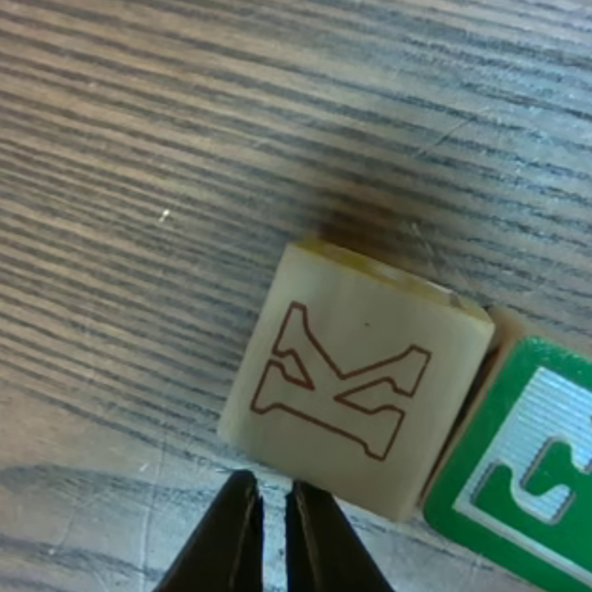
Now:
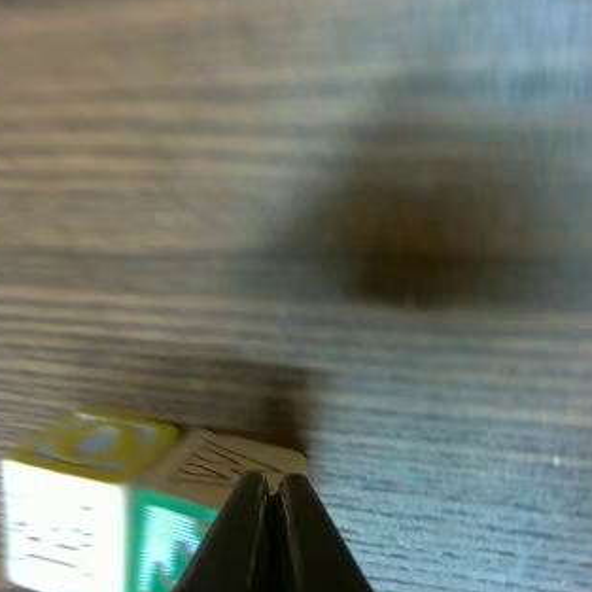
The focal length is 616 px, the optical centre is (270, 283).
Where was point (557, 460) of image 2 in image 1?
out of view
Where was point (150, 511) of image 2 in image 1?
[537, 379]
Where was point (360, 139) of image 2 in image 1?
out of view
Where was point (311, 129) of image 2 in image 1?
out of view
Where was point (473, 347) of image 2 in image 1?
out of view
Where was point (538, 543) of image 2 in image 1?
out of view
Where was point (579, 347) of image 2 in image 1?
out of view
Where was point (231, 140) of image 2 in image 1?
out of view
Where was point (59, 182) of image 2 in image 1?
out of view
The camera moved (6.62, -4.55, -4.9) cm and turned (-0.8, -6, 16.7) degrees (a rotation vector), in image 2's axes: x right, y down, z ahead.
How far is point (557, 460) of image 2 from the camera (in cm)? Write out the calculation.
Match in image 1: out of view, so can't triangulate
Estimated depth ~ 12.7 cm
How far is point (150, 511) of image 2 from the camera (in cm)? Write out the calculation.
Match in image 1: (537, 379)
Lens distortion: small
Without the rotation = (537, 379) rotated by (0.8, 6, -16.7) degrees = (633, 281)
Parallax in x = 633 - 150 = 483 px
Pixels from centre = 633 - 270 = 363 px
Depth = (focal length * move right - pixels from centre * move ahead) / parallax = (616 * 6.62 - 363 * (-4.9)) / 483 = (4077.92 - (-1778.7)) / 483 = 5856.62 / 483 = 12.1 cm
